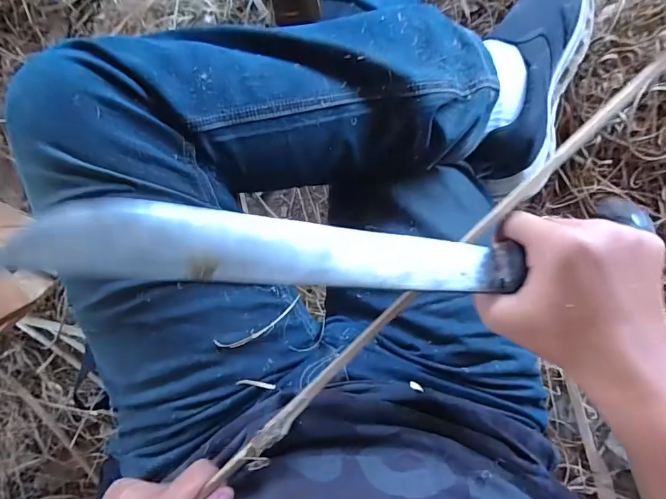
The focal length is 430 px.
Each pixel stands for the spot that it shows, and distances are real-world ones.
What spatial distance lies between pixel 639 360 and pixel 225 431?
0.27 m

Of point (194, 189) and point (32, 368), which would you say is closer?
point (194, 189)

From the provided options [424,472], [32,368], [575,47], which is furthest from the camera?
[32,368]

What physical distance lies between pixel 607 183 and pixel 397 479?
45.5 centimetres

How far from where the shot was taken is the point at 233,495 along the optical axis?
11.39 inches

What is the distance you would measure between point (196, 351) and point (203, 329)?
17 millimetres

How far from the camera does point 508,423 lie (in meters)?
0.35

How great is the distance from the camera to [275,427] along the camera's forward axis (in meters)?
0.28

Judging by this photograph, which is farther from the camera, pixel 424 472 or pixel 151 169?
pixel 151 169

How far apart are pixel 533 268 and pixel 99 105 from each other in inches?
11.73

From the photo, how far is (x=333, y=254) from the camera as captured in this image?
241 mm

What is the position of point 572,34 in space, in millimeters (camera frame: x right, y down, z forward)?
(249, -226, 458)

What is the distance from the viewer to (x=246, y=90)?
33.4 centimetres

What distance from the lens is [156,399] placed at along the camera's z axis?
324mm

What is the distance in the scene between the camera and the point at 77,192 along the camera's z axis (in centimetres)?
28.9

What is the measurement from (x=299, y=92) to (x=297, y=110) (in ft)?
0.05

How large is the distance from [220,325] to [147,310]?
55 millimetres

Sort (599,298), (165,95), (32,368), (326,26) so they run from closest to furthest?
(599,298), (165,95), (326,26), (32,368)

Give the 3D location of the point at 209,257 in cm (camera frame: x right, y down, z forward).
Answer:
(-6.5, 0.4, 22.1)

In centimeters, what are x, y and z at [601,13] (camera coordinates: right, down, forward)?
(30.5, -27.0, 50.0)

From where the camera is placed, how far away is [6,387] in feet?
2.08

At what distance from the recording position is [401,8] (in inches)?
16.09

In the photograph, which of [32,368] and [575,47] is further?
[32,368]
